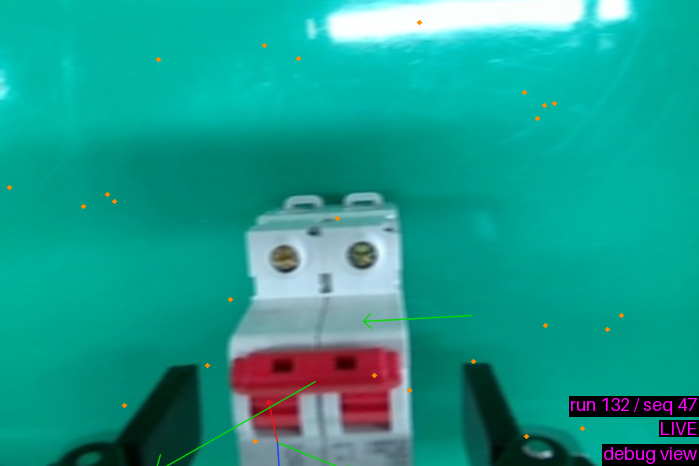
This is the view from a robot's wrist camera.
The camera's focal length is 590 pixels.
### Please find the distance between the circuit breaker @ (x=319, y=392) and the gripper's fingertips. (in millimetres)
Around 48mm, I'd say.

